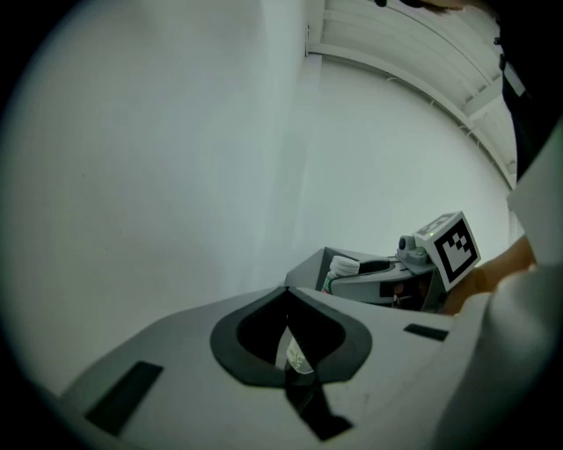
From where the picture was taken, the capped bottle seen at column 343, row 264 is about 17.0 cm away.
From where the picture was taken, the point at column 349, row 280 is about 14.9 cm away.
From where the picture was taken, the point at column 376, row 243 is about 65.7 cm away.
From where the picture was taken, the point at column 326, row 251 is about 63.2 cm away.
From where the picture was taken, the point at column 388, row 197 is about 65.8 cm away.
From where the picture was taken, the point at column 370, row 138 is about 67.3 cm away.
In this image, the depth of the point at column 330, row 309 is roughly 6.8 cm.
